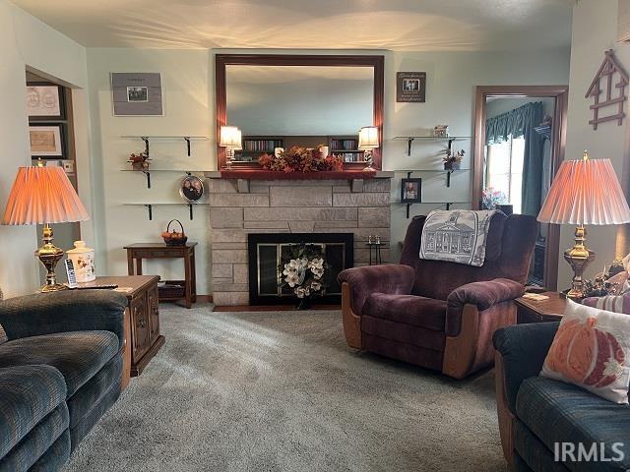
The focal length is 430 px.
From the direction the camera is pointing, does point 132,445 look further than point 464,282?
No

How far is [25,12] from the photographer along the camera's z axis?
3.17m

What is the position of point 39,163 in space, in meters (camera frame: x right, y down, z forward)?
(-1.63, -0.43, 2.53)

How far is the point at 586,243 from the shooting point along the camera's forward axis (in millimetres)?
2795

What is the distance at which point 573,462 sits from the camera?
127 cm

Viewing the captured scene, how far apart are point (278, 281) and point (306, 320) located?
64cm

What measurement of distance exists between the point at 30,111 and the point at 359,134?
10.6 feet

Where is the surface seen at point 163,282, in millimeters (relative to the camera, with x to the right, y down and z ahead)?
(-1551, 480, 4395)

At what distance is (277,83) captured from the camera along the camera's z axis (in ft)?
13.9

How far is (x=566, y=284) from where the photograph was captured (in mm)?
3012

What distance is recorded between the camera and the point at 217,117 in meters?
4.23

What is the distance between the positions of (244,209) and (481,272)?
2307mm

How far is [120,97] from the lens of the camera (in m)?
4.18

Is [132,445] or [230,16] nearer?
[132,445]

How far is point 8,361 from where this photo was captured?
5.78ft

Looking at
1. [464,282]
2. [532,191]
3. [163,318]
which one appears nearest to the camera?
[464,282]

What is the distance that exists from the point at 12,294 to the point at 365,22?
3.36 metres

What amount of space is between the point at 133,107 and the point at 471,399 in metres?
3.88

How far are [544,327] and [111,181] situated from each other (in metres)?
4.00

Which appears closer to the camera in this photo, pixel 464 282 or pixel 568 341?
pixel 568 341

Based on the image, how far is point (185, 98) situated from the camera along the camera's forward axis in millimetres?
4223

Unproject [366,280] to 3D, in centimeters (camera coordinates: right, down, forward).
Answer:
(35, 31, 292)

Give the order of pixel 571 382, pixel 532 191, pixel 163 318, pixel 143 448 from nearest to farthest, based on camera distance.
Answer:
pixel 571 382 < pixel 143 448 < pixel 163 318 < pixel 532 191
